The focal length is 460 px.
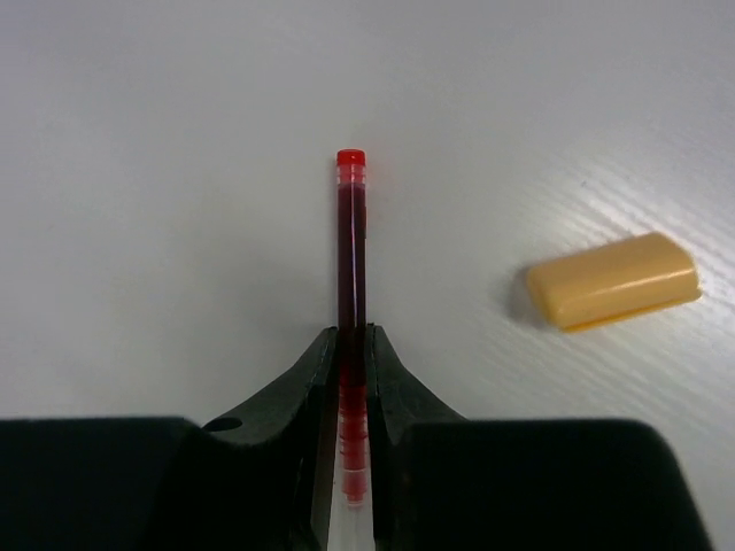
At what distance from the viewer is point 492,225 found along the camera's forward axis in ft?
0.470

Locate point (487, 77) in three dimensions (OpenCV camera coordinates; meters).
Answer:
(0.038, -0.064, 0.144)

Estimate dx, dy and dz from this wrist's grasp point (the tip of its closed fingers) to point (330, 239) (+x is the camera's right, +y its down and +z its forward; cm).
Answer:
(-0.8, -3.2, 0.2)

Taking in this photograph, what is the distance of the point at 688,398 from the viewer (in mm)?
134

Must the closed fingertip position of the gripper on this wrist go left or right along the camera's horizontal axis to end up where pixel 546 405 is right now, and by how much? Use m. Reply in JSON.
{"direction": "right", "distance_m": 0.060}

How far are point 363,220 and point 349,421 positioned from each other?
71mm

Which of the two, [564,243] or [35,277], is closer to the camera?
[564,243]

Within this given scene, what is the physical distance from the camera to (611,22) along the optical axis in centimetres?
13.9

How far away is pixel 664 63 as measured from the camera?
13.6cm

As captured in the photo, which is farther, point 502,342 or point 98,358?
point 98,358

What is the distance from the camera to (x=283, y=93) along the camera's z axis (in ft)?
0.506

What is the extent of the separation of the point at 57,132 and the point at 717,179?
0.224 m

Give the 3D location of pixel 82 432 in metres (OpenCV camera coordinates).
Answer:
(-0.022, 0.012, 0.034)

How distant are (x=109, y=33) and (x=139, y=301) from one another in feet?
0.324

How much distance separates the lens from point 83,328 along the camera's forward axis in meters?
0.165

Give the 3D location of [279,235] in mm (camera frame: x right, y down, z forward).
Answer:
(-30, -15, 154)

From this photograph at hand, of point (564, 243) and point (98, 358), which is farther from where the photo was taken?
point (98, 358)

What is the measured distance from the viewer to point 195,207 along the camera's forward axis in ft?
0.520

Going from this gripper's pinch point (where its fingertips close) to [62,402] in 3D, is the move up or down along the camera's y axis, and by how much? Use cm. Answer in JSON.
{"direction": "down", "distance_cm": 2.7}

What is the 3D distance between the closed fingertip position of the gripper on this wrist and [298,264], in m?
0.031

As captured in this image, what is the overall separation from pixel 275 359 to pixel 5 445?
0.398 feet

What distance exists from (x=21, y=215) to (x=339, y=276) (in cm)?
12.6

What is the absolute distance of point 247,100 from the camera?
15.6 centimetres

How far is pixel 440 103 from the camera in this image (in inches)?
5.75

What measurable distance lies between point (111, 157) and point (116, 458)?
0.531 ft
